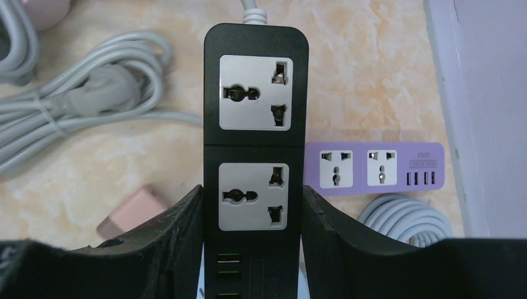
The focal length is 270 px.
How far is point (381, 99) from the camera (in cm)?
29.1
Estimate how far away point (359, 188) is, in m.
0.249
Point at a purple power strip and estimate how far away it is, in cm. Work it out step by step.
Location: (373, 169)
Opposite edges: (374, 142), (374, 192)
Size in pixels = 192 - 142 = 50 px
Actual size: about 4.7 cm
Depth = focal length * actual size / size in pixels = 270 * 4.7 / 50 = 25.4 cm
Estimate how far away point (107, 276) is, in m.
0.048
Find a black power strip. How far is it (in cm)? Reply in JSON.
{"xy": [255, 124], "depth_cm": 12.4}
